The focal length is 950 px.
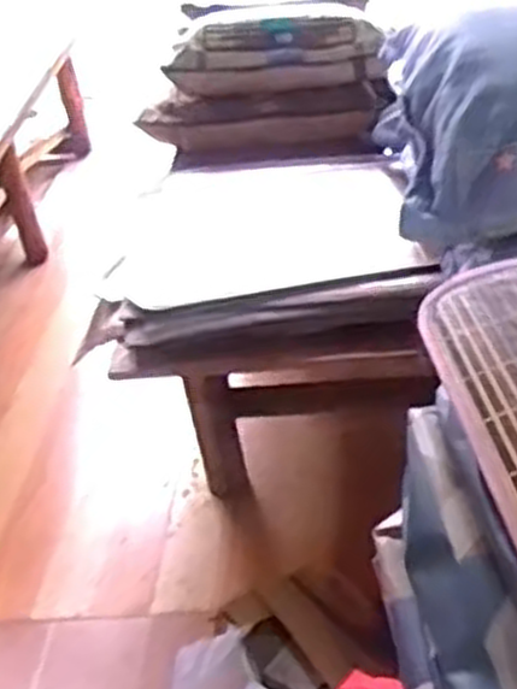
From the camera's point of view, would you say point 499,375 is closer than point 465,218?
Yes

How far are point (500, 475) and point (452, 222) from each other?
63.9 cm

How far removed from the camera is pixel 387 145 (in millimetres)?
1880

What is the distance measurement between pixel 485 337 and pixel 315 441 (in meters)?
0.975

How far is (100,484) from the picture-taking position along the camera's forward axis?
1812mm

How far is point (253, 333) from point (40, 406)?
69.7 centimetres

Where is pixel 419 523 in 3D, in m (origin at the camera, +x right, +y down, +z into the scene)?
(0.132, 0.146, 0.758)

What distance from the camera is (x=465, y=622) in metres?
0.677

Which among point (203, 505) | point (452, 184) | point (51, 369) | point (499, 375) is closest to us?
point (499, 375)

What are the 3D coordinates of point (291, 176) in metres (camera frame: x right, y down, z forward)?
(0.067, -0.326, 1.853)

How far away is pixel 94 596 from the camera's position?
1.597 meters

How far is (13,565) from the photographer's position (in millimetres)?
1681

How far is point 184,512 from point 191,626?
1.092 ft

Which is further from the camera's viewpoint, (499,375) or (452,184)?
(452,184)

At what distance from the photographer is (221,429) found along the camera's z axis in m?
1.750

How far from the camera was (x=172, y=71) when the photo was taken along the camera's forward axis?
6.567 ft

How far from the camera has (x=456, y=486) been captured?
2.543ft

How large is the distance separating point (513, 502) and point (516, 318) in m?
0.225

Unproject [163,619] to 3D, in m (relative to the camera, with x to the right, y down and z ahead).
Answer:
(-0.145, 0.430, 1.503)

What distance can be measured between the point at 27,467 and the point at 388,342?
765 mm

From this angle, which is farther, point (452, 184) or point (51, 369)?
point (51, 369)

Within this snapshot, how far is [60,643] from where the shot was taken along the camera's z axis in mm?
1536

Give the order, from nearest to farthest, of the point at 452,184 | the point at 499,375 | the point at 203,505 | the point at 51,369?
the point at 499,375 < the point at 452,184 < the point at 203,505 < the point at 51,369
